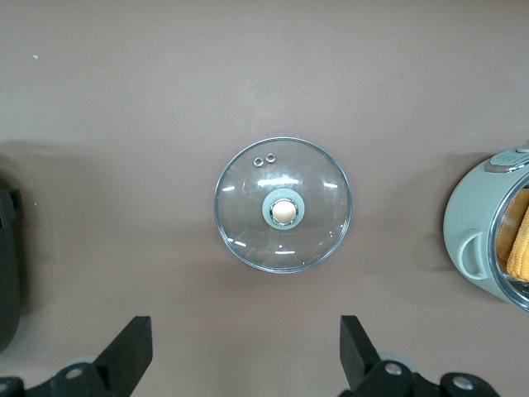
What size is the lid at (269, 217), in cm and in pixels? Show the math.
Physical size: about 23.7 cm
Edges: (234, 253), (330, 157)
Size in pixels = sqrt((330 - 234)^2 + (253 - 157)^2) = 136 px
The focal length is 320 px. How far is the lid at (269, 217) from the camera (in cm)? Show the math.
Depth = focal length * physical size / size in pixels = 320 * 23.7 / 136 = 55.8 cm
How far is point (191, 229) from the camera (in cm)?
56.5
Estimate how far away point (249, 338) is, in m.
0.60
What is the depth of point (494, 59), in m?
0.52
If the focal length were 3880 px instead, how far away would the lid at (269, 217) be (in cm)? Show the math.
Depth = focal length * physical size / size in pixels = 3880 * 23.7 / 136 = 676.1 cm
